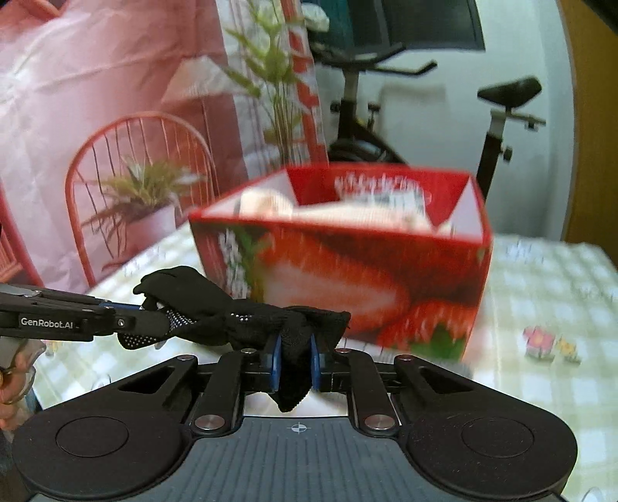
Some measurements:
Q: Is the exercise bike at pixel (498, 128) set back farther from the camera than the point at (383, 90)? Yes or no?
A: No
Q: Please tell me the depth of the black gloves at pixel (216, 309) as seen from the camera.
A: ~7.4 inches
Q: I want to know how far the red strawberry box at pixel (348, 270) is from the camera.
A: ~9.5 inches
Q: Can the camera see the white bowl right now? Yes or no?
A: No
